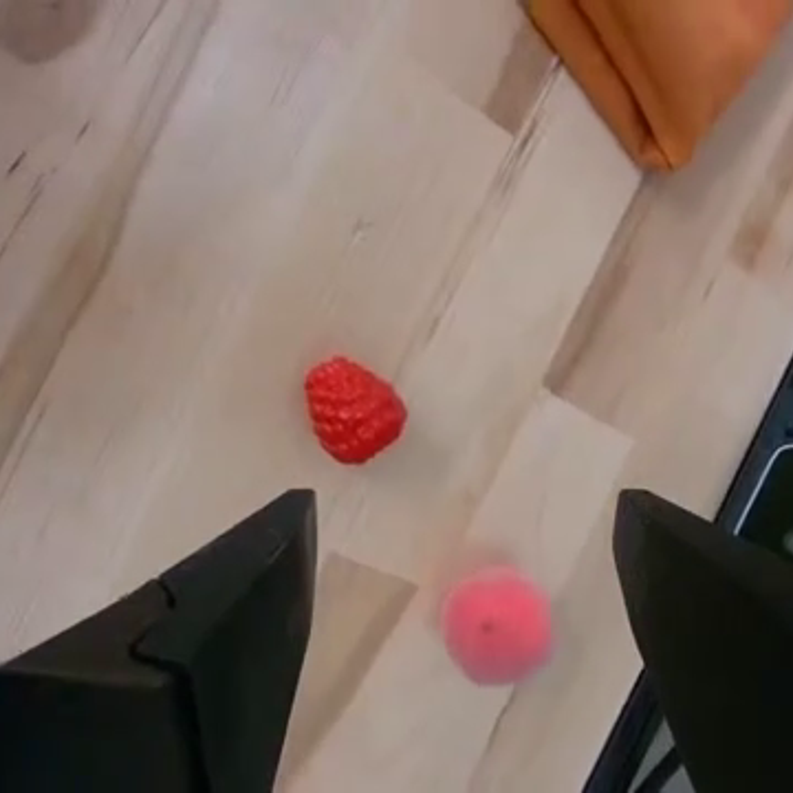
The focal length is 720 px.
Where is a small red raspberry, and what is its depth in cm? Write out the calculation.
Location: (353, 399)
Edge pixels: (322, 364), (380, 450)
Size in pixels = sqrt((380 - 322)**2 + (450 - 364)**2) = 104 px
True size ~ 2.6 cm
Distance = focal length * true size / size in pixels = 720 * 2.6 / 104 = 18.0 cm
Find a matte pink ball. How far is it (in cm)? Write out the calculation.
Location: (494, 617)
Edge pixels: (473, 575), (524, 678)
Size in pixels = sqrt((524 - 473)**2 + (678 - 575)**2) = 115 px
True size ~ 3.2 cm
Distance = focal length * true size / size in pixels = 720 * 3.2 / 115 = 20.0 cm
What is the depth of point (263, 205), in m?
0.17
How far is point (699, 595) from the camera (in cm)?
8.1
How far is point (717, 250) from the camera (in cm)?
23.6
